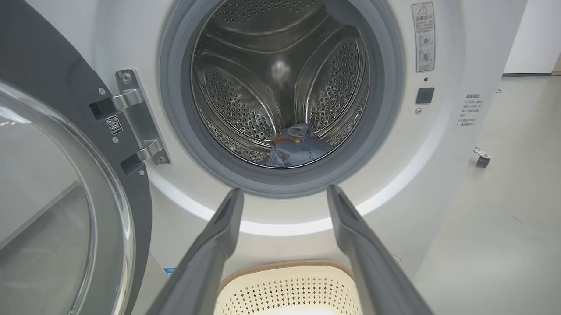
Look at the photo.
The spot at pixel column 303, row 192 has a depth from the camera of 0.373 m.
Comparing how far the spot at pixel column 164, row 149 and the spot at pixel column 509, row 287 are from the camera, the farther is the spot at pixel column 509, row 287.
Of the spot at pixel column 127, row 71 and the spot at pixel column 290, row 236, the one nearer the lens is the spot at pixel column 127, row 71.
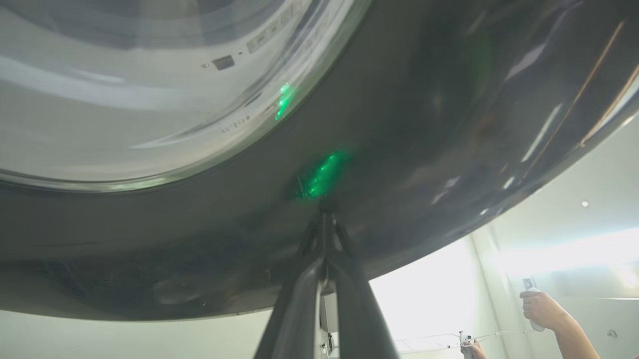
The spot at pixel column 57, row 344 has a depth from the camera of 0.424 m.
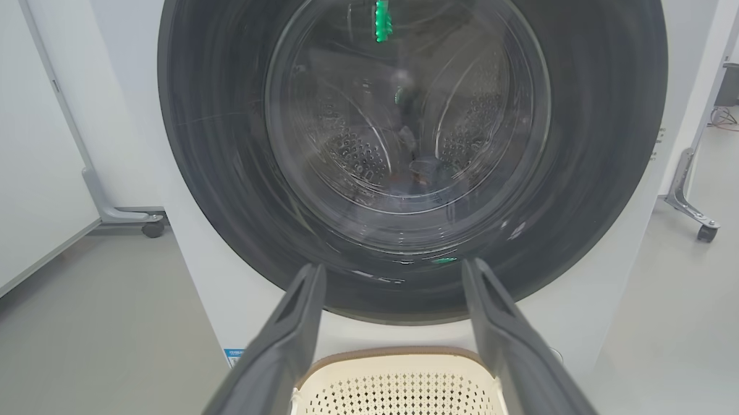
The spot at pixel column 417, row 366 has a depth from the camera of 0.509 m.
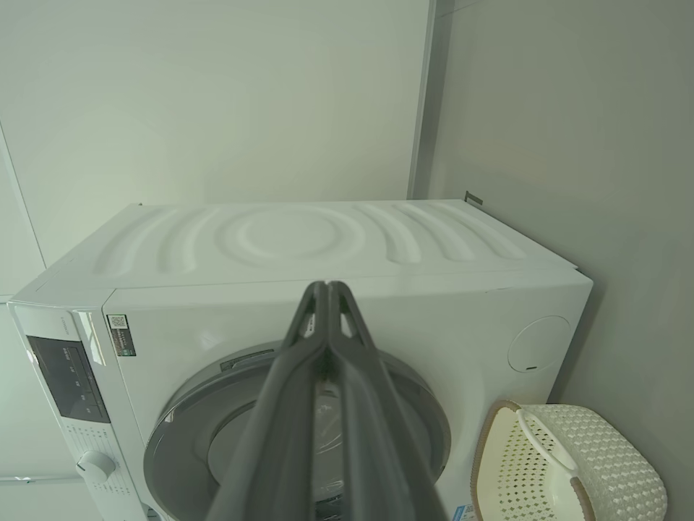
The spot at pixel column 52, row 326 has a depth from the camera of 0.395 m.
